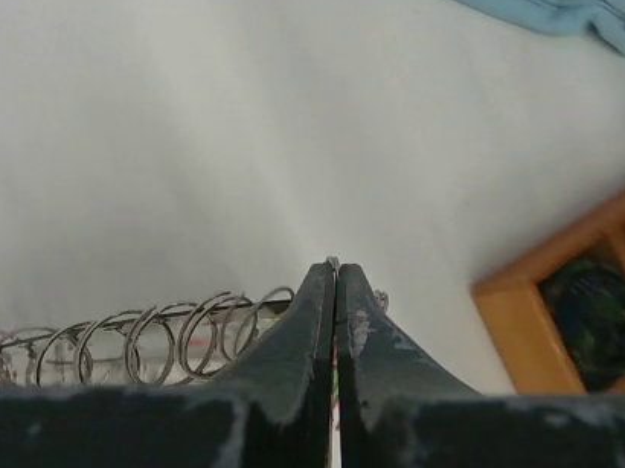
camera-to-point (x=206, y=287) distance (inches):
12
camera-to-point (x=503, y=95) distance (inches):
17
camera-to-point (x=188, y=70) distance (inches):
13
camera-to-point (x=78, y=188) distance (inches):
11
camera-to-point (x=596, y=150) distance (inches):
18
camera-to-point (x=572, y=188) distance (inches):
18
point (x=389, y=221) distance from viewpoint (inches):
14
